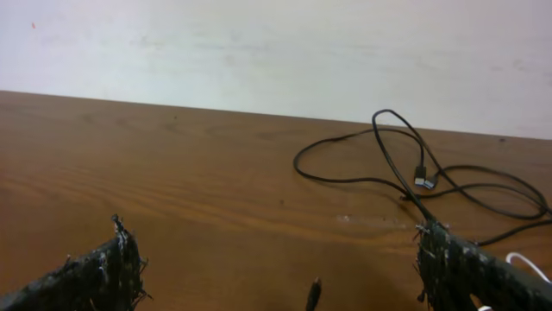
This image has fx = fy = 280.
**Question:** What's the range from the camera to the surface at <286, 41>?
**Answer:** 21.7in

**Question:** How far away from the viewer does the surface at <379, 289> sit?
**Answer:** 10.5in

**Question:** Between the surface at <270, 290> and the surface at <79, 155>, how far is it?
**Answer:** 16.0in

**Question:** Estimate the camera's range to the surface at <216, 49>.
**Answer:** 23.0in

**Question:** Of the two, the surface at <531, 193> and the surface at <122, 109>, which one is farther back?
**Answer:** The surface at <122, 109>

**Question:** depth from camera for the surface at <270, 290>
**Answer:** 10.5in

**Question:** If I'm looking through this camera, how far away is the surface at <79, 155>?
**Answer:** 18.6in

